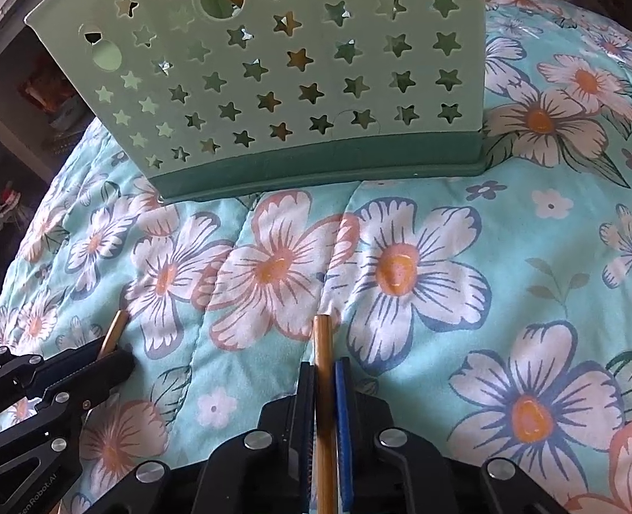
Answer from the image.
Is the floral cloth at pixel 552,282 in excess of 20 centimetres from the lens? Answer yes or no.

No

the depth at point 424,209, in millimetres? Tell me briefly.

Measured from the camera, point 424,209 is 138 millimetres away.

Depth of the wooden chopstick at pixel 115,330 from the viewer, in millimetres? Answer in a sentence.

The wooden chopstick at pixel 115,330 has a depth from the camera of 160 millimetres.

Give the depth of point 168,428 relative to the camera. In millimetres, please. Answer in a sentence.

Seen from the camera, point 168,428 lies at a depth of 130 millimetres.

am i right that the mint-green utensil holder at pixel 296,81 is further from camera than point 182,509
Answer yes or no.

Yes

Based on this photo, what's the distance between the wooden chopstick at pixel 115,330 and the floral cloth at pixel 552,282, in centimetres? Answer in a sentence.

As the crow flies, the wooden chopstick at pixel 115,330 to the floral cloth at pixel 552,282 is 20.1 centimetres.

